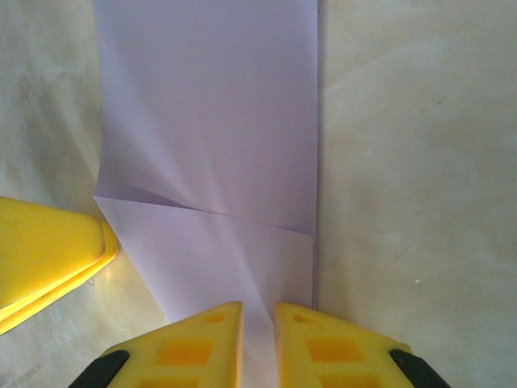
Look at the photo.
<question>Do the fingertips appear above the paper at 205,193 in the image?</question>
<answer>no</answer>
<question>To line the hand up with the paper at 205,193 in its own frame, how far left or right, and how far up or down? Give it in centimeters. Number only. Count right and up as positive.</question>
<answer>-1.8, 2.7</answer>
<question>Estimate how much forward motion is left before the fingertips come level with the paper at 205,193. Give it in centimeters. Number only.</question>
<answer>2.8</answer>
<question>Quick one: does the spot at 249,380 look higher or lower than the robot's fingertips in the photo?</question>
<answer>lower</answer>
